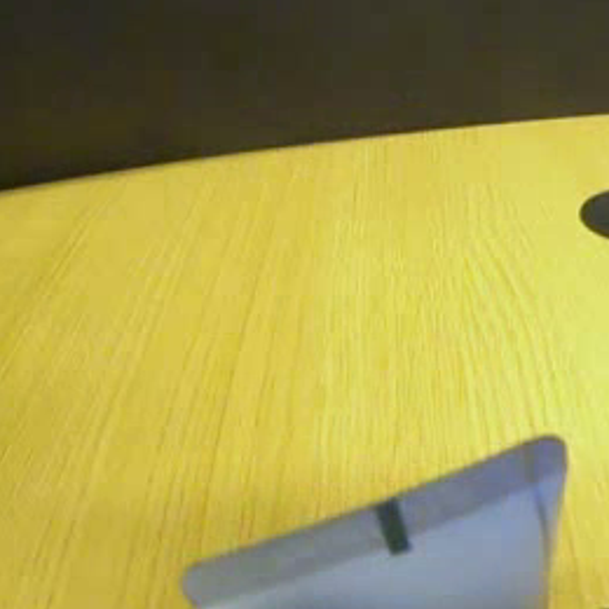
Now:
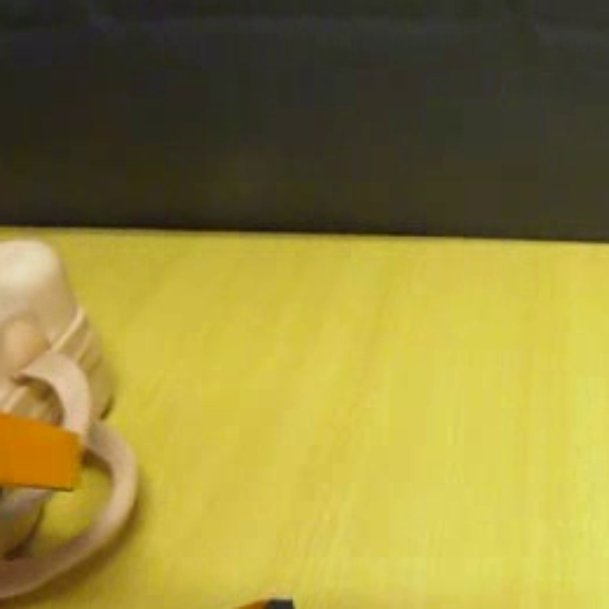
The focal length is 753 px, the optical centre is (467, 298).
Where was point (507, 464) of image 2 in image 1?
[185, 518]
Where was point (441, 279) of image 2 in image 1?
[138, 221]
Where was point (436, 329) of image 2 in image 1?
[113, 291]
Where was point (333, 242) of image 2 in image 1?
[14, 200]
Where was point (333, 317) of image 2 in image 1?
out of view
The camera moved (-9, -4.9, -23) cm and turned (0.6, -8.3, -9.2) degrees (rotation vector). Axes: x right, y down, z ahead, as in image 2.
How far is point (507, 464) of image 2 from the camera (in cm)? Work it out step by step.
In image 1: (185, 518)
Lens distortion: too large to triangulate
Estimated depth ~ 44.8 cm
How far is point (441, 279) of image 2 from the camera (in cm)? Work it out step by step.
In image 1: (138, 221)
Lens distortion: too large to triangulate
Estimated depth ~ 62.8 cm
